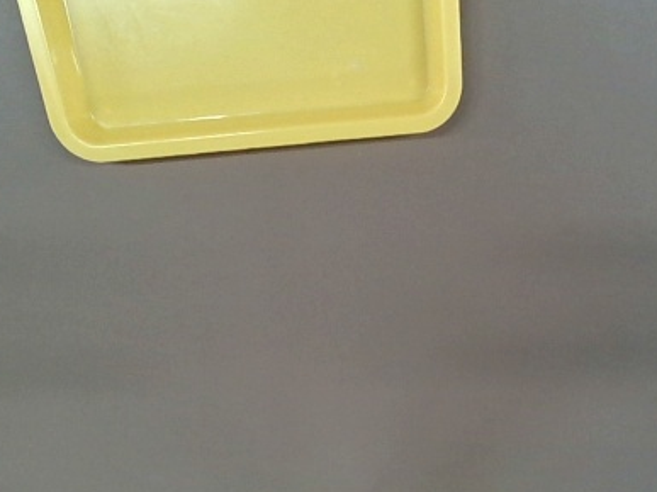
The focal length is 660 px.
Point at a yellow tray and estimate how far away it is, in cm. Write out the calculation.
Location: (187, 34)
Edge pixels: (28, 38), (459, 38)
Span in the image = 459 - 28 = 431 px
Actual span ≈ 33.5 cm
Depth = focal length · actual span / span in the image = 660 · 33.5 / 431 = 51.3 cm
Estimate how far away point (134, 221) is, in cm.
58.5
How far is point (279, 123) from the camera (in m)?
0.548
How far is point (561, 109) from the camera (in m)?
0.557
